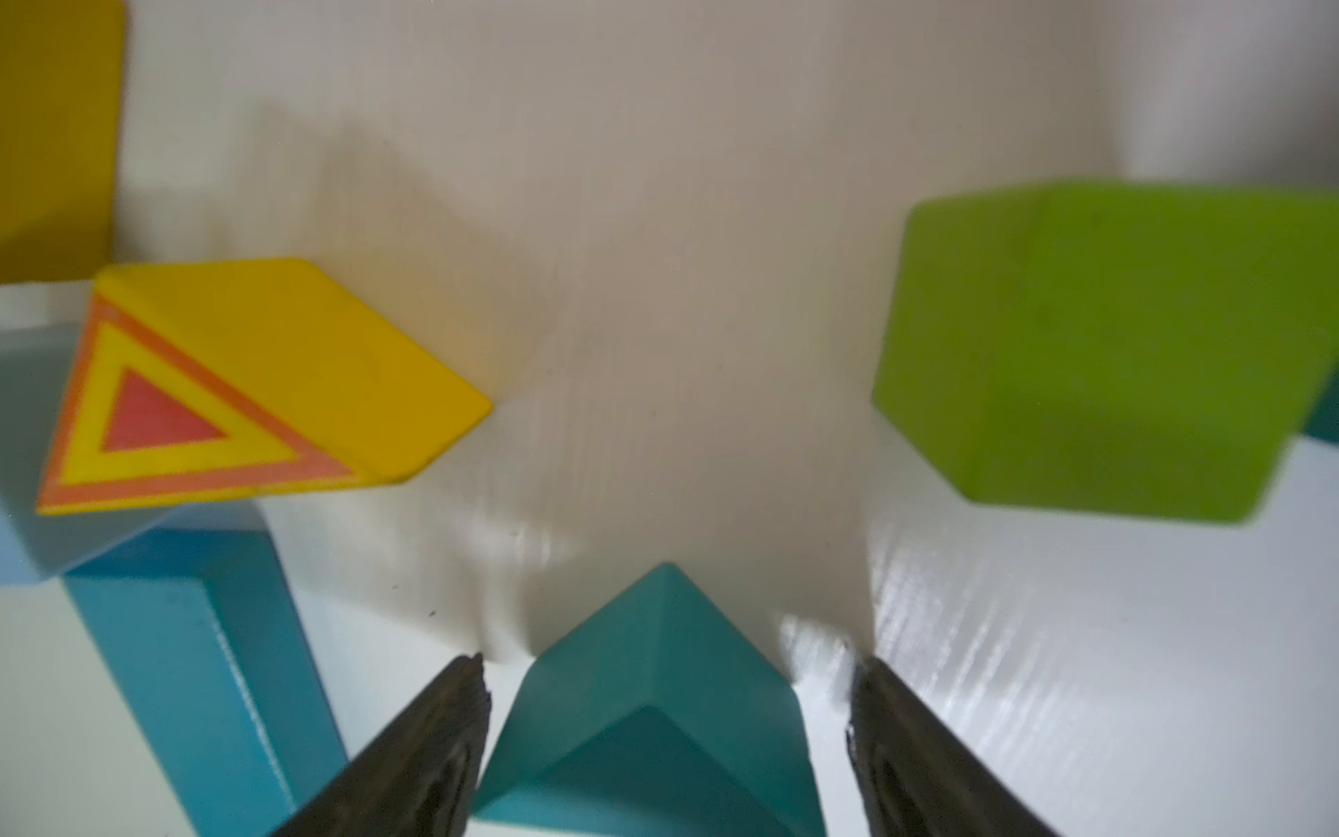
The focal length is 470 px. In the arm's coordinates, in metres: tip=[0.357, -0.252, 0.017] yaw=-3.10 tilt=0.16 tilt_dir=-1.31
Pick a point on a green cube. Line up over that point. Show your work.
Green cube: at (1102, 347)
Spot straight below the gripper: (669, 681)
Offset right in the image ≈ 0.041 m
Offset up in the image ≈ 0.070 m
Image right, in the arm's axes = (cos(yaw), sin(yaw)) = (cos(-3.10), sin(-3.10)) = (-0.999, -0.042)
Image up, in the arm's axes = (-sin(yaw), cos(yaw)) = (0.042, -0.999)
Move = offset right × image right + offset up × image up = 0.041 × (-0.999, -0.042) + 0.070 × (0.042, -0.999) = (-0.038, -0.072) m
Target = tip + move = (0.357, -0.252) + (-0.038, -0.072) = (0.319, -0.324) m
Distance to move = √((-0.038)² + (-0.072)²) = 0.081 m
Lined up before the move (within 0.02 m)? 0.081 ≥ 0.02, so no
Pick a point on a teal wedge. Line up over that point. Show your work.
Teal wedge: at (651, 696)
Spot straight below the gripper: (669, 681)
Offset right in the image ≈ -0.002 m
Offset up in the image ≈ 0.022 m (measured parallel to the ground, though from here the point appears below the landing spot)
Image right, in the arm's axes = (cos(yaw), sin(yaw)) = (cos(-3.10), sin(-3.10)) = (-0.999, -0.042)
Image up, in the arm's axes = (-sin(yaw), cos(yaw)) = (0.042, -0.999)
Move = offset right × image right + offset up × image up = -0.002 × (-0.999, -0.042) + 0.022 × (0.042, -0.999) = (0.003, -0.022) m
Target = tip + move = (0.357, -0.252) + (0.003, -0.022) = (0.360, -0.274) m
Distance to move = √(0.003² + (-0.022)²) = 0.022 m
Lined up before the move (within 0.02 m)? 0.022 ≥ 0.02, so no
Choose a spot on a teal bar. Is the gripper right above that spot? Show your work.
Teal bar: at (197, 651)
Spot straight below the gripper: (669, 681)
Offset right in the image ≈ -0.090 m
Offset up in the image ≈ 0.012 m
Image right, in the arm's axes = (cos(yaw), sin(yaw)) = (cos(-3.10), sin(-3.10)) = (-0.999, -0.042)
Image up, in the arm's axes = (-sin(yaw), cos(yaw)) = (0.042, -0.999)
Move = offset right × image right + offset up × image up = -0.090 × (-0.999, -0.042) + 0.012 × (0.042, -0.999) = (0.090, -0.008) m
Target = tip + move = (0.357, -0.252) + (0.090, -0.008) = (0.447, -0.260) m
Distance to move = √(0.090² + (-0.008)²) = 0.090 m
Lined up (within 0.02 m)? 0.090 ≥ 0.02, so no
